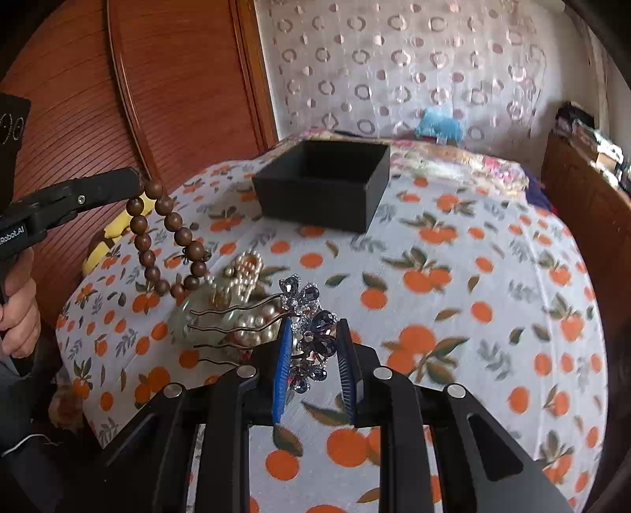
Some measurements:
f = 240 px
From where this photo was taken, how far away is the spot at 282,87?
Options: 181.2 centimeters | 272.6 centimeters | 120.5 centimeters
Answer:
181.2 centimeters
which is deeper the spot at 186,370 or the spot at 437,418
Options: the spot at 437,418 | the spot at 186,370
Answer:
the spot at 186,370
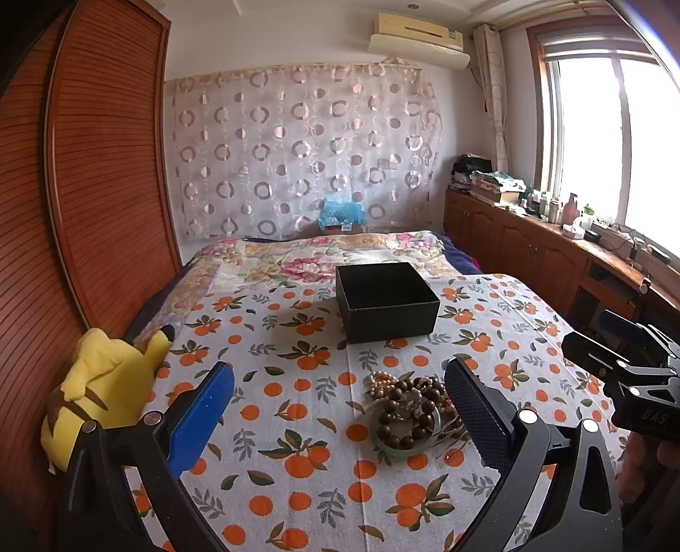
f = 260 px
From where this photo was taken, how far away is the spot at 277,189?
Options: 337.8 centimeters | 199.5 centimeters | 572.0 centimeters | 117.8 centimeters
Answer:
199.5 centimeters
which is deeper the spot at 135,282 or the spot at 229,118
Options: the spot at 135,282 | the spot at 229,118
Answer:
the spot at 229,118
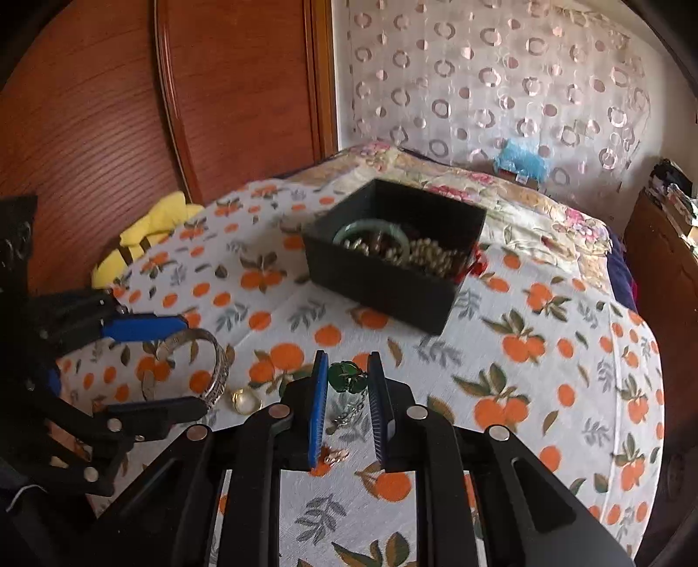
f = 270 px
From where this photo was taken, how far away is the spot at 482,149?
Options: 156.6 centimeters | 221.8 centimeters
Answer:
156.6 centimeters
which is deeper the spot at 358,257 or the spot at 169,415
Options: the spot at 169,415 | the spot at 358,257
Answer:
the spot at 358,257
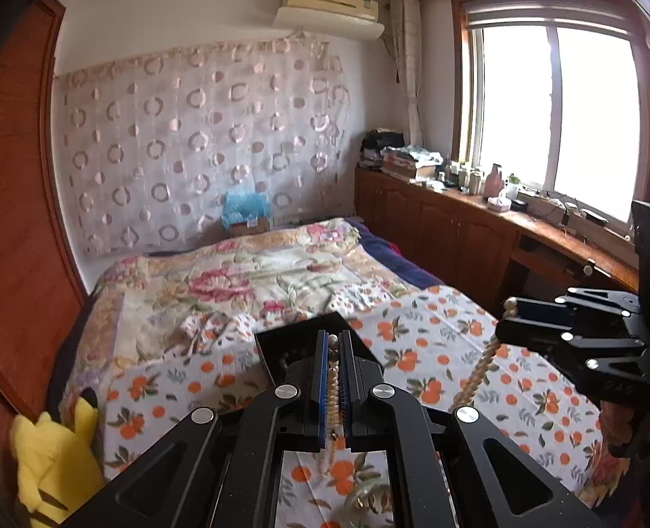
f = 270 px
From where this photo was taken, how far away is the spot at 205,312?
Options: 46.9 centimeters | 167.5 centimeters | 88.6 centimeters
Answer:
88.6 centimeters
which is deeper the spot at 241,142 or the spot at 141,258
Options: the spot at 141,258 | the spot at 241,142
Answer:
the spot at 241,142
